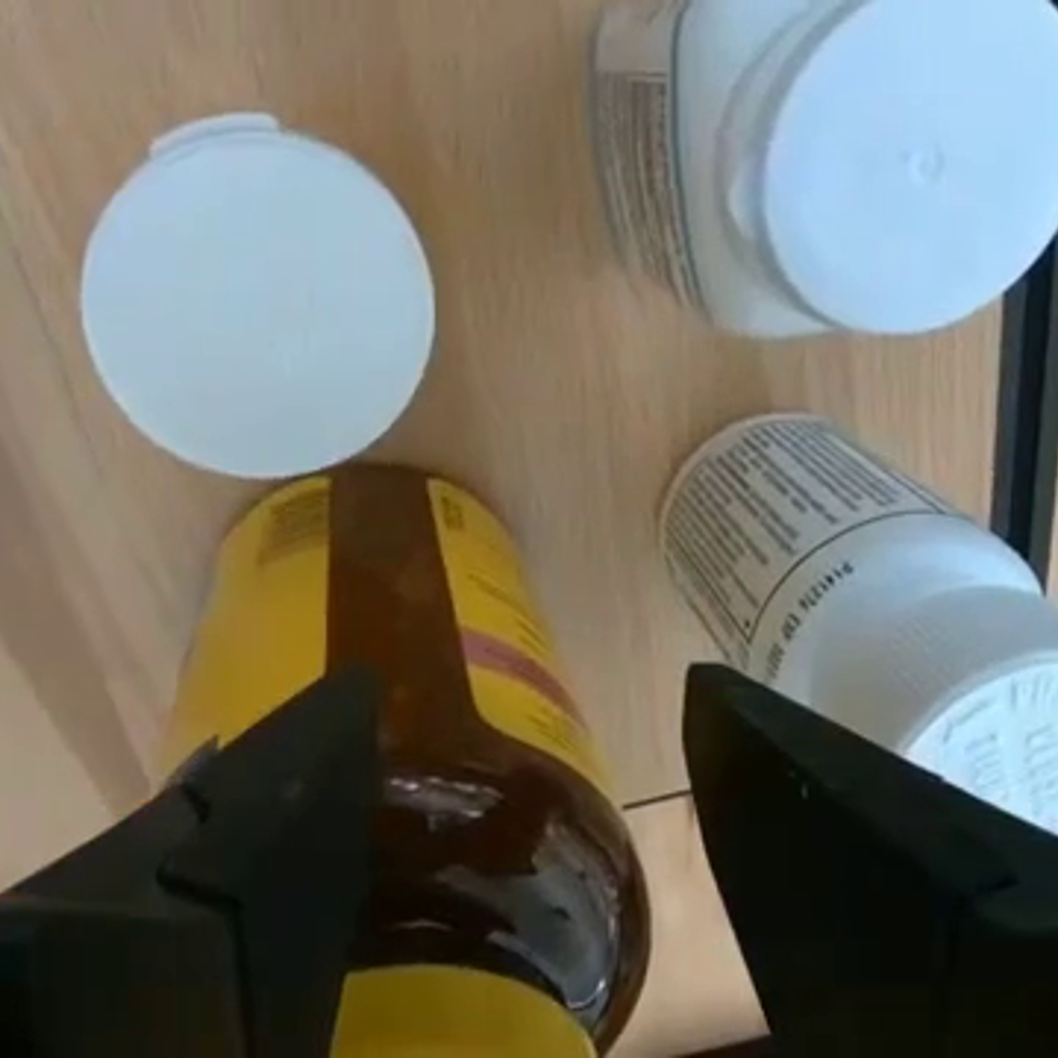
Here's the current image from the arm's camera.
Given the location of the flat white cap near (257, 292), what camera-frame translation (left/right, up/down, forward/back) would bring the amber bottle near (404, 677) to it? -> 18 mm to the left, 50 mm up, 8 mm back
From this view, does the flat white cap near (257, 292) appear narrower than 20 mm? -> No
